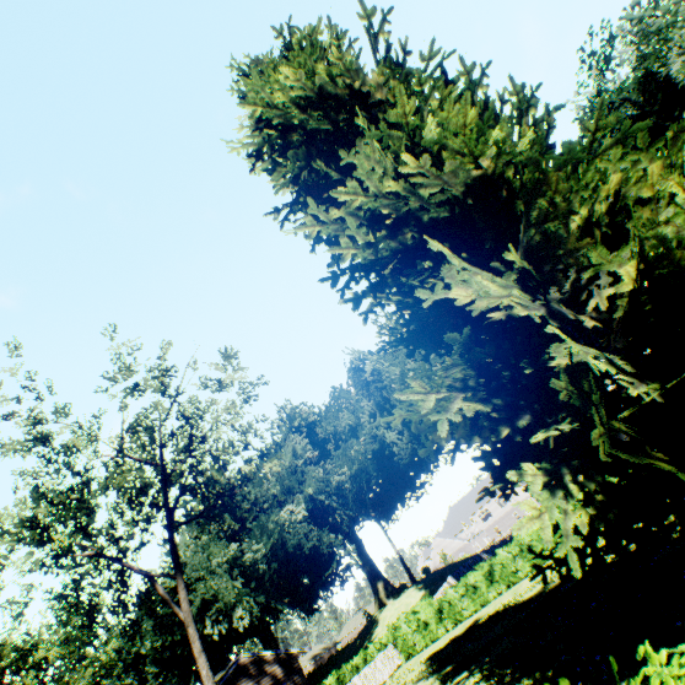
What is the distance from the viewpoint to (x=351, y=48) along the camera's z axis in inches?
498

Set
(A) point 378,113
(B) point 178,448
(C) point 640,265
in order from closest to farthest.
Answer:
(C) point 640,265 → (A) point 378,113 → (B) point 178,448

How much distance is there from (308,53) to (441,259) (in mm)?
6775

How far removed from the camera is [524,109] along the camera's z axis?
9.29 m

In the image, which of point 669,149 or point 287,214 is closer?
point 669,149

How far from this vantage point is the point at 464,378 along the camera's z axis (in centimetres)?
720

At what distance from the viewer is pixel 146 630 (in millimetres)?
38525

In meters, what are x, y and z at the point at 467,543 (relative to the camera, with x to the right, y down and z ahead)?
(23.37, 37.83, 72.33)

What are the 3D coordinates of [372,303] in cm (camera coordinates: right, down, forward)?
(82, -103, 1088)

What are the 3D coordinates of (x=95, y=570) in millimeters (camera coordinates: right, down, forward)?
(-16148, 14899, 24588)

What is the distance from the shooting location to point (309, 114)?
11131mm

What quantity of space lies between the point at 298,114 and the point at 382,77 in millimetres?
2414

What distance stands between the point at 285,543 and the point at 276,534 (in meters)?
1.22

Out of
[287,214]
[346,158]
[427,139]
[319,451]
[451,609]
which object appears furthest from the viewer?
[319,451]

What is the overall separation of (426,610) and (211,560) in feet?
80.8

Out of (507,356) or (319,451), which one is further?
(319,451)

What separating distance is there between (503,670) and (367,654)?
3157 cm

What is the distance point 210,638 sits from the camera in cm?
3451

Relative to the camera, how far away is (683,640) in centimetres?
613

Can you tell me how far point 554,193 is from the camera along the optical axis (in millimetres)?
5892

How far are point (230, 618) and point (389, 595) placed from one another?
2325 centimetres

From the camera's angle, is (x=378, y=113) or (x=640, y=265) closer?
(x=640, y=265)

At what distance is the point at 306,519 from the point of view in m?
42.7
